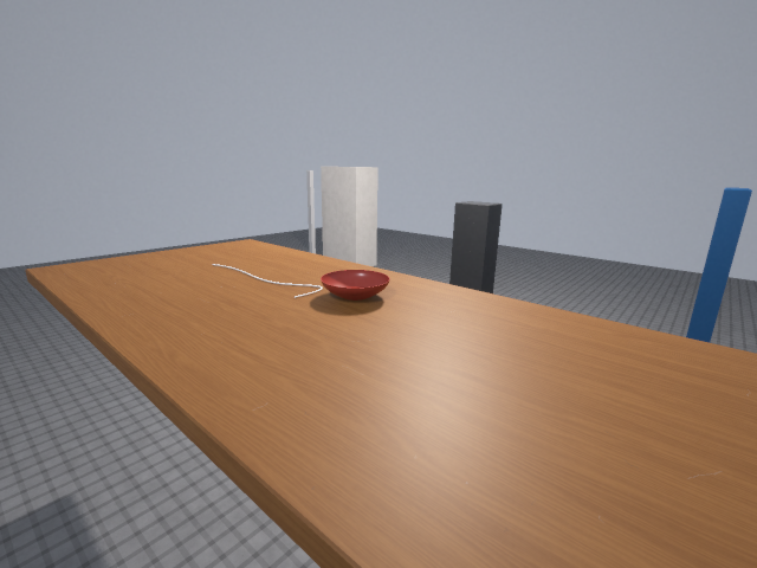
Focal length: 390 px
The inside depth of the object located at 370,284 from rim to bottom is 1 inch.
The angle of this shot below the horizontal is 16 deg.
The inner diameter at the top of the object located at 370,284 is 5 inches.
